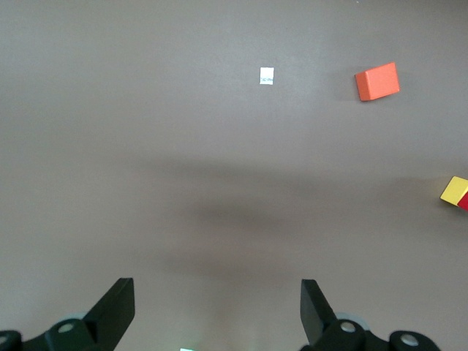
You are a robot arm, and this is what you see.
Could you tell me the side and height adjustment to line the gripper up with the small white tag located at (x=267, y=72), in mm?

67 mm to the right, then 226 mm up

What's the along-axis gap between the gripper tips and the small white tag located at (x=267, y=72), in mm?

381 mm

